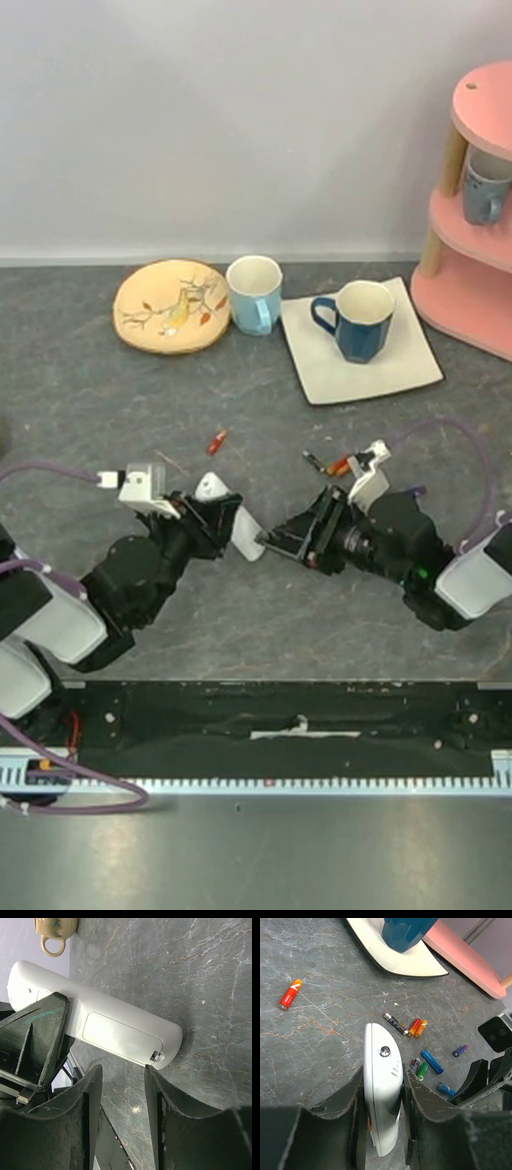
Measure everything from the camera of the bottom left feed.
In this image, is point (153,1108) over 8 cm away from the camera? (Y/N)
Y.
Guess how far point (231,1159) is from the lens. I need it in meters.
0.037 m.
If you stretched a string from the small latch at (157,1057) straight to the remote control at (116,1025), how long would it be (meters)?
0.040 m.
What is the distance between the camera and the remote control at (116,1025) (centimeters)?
15.2 cm.
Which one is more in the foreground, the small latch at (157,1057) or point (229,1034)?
Point (229,1034).
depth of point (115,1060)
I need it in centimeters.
29.9 cm.
